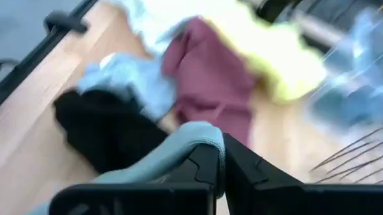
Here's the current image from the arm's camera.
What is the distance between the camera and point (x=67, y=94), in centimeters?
20.7
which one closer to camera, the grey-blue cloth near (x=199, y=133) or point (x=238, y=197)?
point (x=238, y=197)
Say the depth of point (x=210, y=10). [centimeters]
37.4
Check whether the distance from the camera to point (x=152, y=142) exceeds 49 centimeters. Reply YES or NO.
NO.
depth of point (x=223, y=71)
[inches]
13.8
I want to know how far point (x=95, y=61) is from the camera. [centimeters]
32.9
